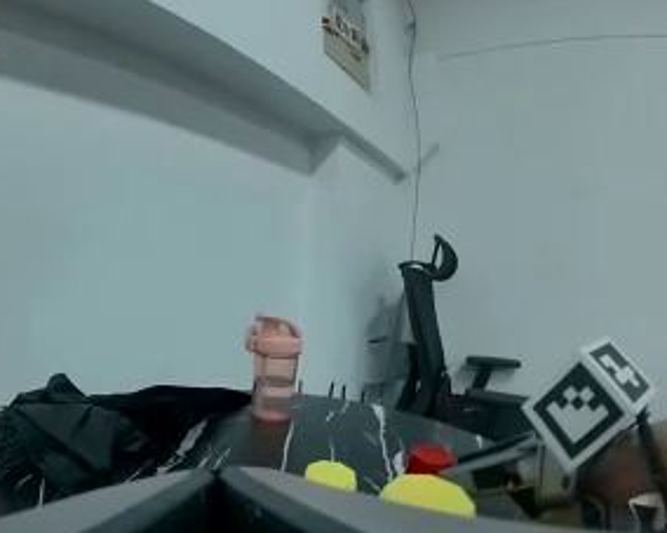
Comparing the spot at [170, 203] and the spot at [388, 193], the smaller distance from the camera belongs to the spot at [170, 203].
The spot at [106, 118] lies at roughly 0.6 metres from the camera.
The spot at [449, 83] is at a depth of 1.8 metres.
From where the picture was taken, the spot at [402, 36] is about 1.8 metres away.
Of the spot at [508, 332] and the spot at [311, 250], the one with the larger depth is the spot at [508, 332].
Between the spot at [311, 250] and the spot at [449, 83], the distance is 1.2 metres.
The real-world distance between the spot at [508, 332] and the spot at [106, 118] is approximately 1.7 metres.
